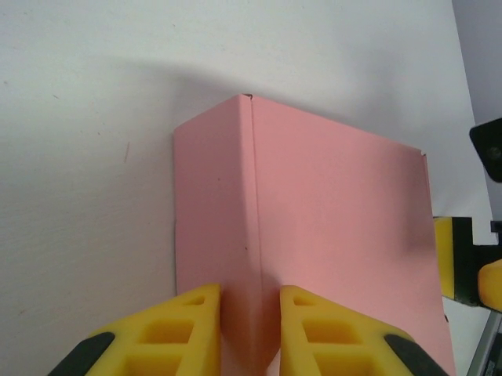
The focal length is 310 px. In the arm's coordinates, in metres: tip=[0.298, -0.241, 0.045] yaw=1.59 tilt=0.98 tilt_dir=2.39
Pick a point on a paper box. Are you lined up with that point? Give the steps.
Paper box: pixel (338, 204)
Going straight down, the gripper lands at: (254, 301)
Gap right in the image: about 0.040 m
Gap up in the image: about 0.032 m
Image right, in the arm's axes = (cos(yaw), sin(yaw)) = (cos(1.59), sin(1.59)) = (-0.019, 1.000)
Image up, in the arm's axes = (-sin(yaw), cos(yaw)) = (-1.000, -0.019)
Move = gap right * image right + gap up * image up = 0.040 * (-0.019, 1.000) + 0.032 * (-1.000, -0.019) = (-0.033, 0.039) m
Goal = tip + move = (0.298, -0.241) + (-0.033, 0.039) = (0.265, -0.202) m
Distance to move = sqrt((-0.033)^2 + 0.039^2) = 0.051 m
Lined up (within 0.02 m)? 0.051 >= 0.02, so no
